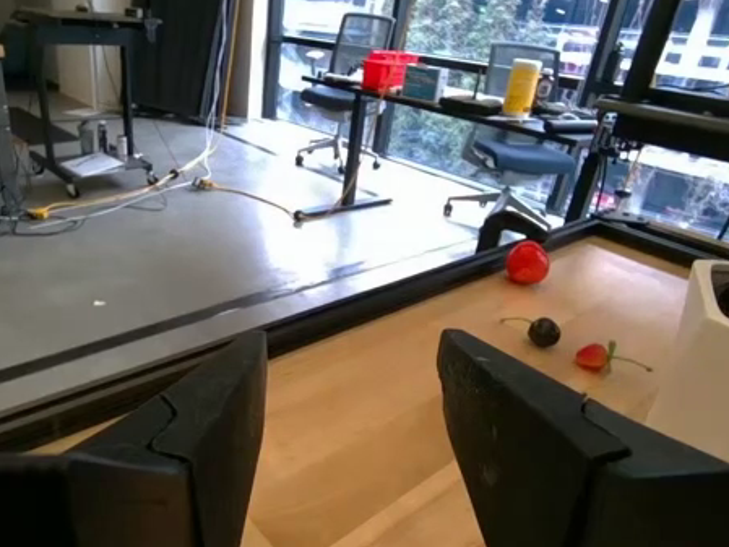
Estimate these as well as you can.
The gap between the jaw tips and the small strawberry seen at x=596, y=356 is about 40.1cm.
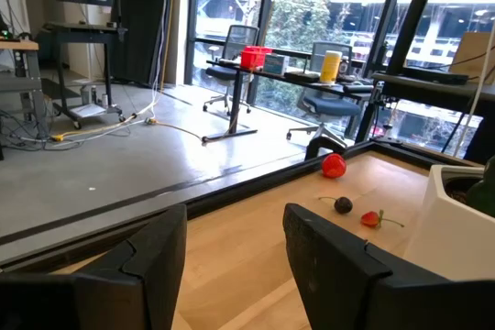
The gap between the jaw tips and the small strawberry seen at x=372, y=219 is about 39.9cm.
